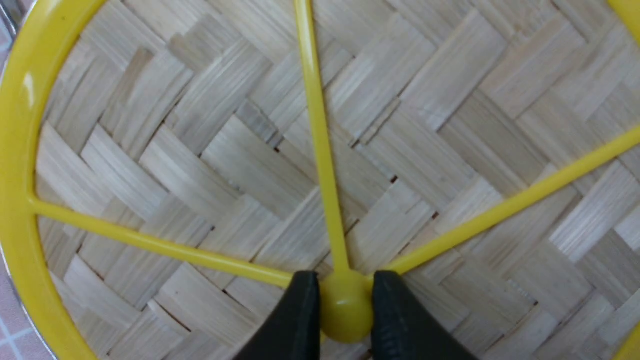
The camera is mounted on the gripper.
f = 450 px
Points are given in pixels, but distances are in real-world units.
The segment joining point x=498, y=292 and point x=623, y=133 has a length of 55 mm.
The estimated depth of point x=608, y=300 from the camera is 132 mm.
In this image, the depth of point x=333, y=21 is roughly 119 mm.
Point x=498, y=292 sits 133 mm from the camera.
From the look of it, point x=248, y=178 is 131 mm from the camera.
The segment joining point x=248, y=178 and point x=424, y=51 has a length of 60 mm.
